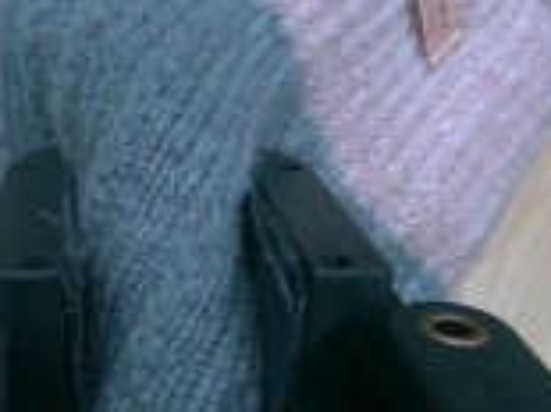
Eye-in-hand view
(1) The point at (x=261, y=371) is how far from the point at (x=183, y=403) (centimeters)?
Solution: Close to 1 cm.
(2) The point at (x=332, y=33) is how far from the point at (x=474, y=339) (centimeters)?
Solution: Close to 6 cm.
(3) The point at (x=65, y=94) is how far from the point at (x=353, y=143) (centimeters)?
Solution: Close to 5 cm.
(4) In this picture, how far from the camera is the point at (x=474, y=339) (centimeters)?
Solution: About 8 cm from the camera.
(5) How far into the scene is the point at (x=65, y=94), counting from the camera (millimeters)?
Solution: Looks like 102 mm.
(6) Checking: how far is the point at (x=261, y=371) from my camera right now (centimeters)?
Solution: It's 10 cm away.
